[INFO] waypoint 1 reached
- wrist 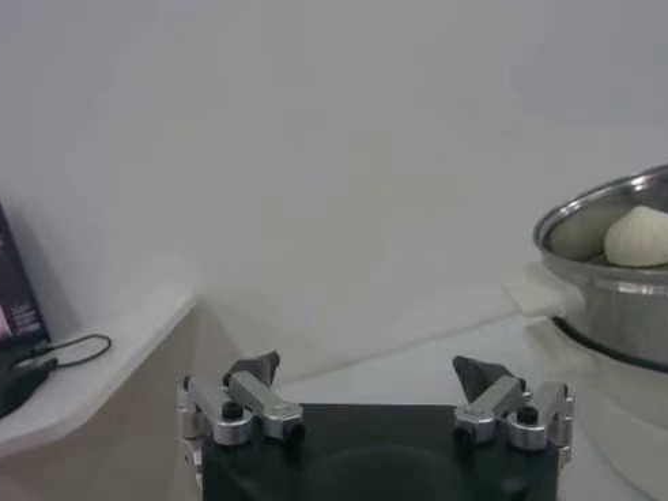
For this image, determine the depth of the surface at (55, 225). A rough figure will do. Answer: 75 cm
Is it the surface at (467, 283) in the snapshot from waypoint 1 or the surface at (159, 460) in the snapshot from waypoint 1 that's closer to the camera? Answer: The surface at (467, 283) in the snapshot from waypoint 1
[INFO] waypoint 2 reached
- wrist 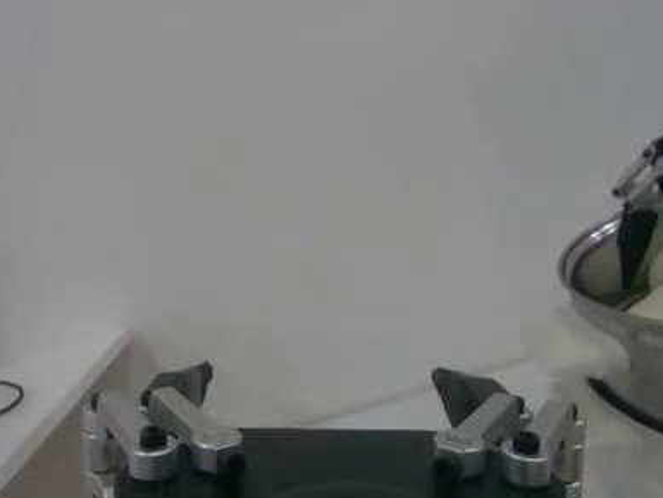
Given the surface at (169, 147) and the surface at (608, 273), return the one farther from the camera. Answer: The surface at (169, 147)
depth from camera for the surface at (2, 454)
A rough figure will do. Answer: 47 cm
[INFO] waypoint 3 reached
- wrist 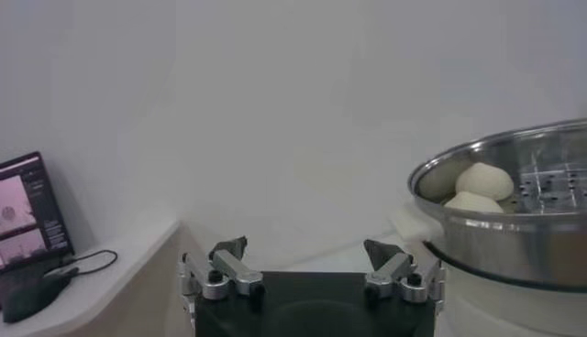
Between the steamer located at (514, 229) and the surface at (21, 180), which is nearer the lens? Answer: The steamer located at (514, 229)
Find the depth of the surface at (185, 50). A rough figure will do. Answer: 65 cm
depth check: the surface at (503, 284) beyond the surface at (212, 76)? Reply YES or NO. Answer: NO
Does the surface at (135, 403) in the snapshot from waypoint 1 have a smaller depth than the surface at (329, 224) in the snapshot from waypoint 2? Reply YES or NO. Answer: NO
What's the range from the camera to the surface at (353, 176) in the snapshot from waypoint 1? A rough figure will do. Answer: 69 cm
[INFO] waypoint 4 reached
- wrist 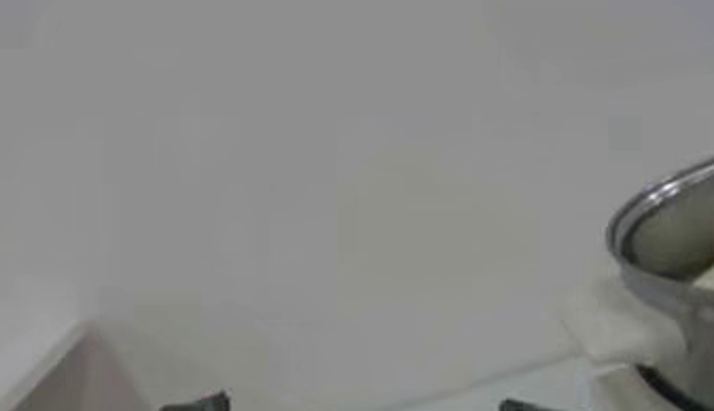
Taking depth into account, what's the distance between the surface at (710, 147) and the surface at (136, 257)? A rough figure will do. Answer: 59 cm
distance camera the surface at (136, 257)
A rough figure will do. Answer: 72 cm
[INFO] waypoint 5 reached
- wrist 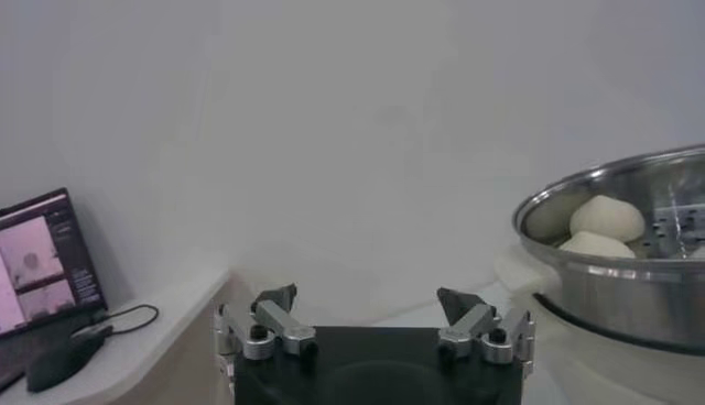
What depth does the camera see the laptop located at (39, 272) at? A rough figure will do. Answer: 70 cm
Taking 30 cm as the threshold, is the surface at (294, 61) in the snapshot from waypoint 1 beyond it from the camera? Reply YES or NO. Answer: YES
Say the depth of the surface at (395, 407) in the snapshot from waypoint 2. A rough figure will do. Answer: 74 cm
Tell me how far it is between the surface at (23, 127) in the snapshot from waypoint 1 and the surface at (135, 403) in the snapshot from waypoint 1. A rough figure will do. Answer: 50 cm
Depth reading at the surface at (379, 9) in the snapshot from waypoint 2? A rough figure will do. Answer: 66 cm
